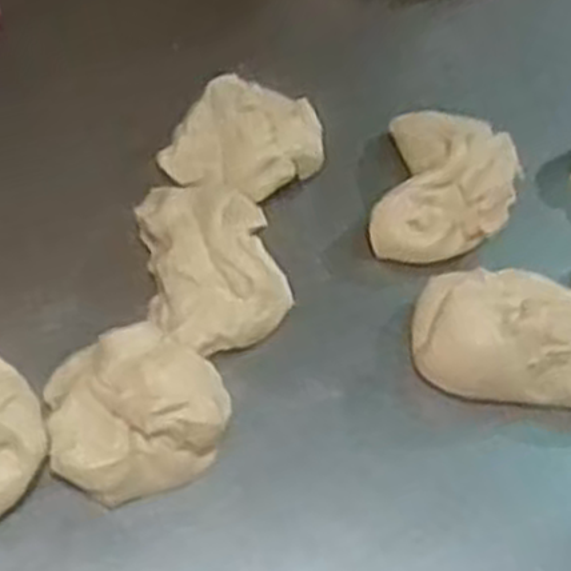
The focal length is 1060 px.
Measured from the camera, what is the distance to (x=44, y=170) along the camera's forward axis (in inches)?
33.82

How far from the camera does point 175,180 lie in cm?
82.3

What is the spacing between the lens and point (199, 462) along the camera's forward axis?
0.685m

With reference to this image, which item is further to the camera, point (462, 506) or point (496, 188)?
point (496, 188)

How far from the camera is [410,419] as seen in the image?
2.462 feet

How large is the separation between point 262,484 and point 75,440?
126 millimetres

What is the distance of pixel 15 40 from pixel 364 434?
1.568 feet

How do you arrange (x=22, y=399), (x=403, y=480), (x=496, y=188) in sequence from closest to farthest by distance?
(x=22, y=399) < (x=403, y=480) < (x=496, y=188)

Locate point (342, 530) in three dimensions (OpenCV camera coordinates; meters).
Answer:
(0.035, 0.156, 0.691)

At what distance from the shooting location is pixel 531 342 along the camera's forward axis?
2.397ft

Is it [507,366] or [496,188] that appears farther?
[496,188]

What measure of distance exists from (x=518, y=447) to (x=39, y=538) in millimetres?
330

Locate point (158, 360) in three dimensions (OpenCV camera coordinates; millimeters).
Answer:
(-81, 48, 669)

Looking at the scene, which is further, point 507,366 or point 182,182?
point 182,182

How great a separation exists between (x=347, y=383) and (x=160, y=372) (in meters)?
0.150

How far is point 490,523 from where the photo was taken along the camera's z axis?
71.6 centimetres

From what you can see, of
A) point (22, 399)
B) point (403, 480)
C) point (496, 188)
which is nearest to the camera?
point (22, 399)

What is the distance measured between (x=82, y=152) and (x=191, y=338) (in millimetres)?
237

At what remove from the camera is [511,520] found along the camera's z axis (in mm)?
720

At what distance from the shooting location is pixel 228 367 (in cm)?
73.3

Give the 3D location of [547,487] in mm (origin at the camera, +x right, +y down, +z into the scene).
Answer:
(173, 135, 738)

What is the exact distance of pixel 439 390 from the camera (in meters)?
0.762

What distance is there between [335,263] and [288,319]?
0.073 metres
